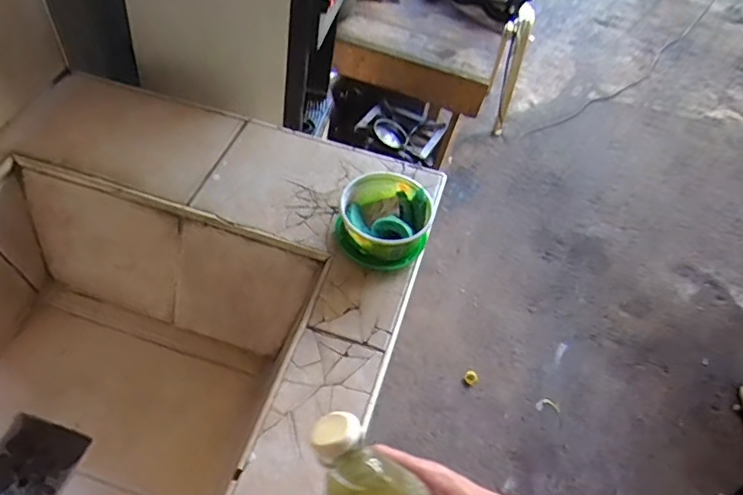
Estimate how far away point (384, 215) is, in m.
0.635
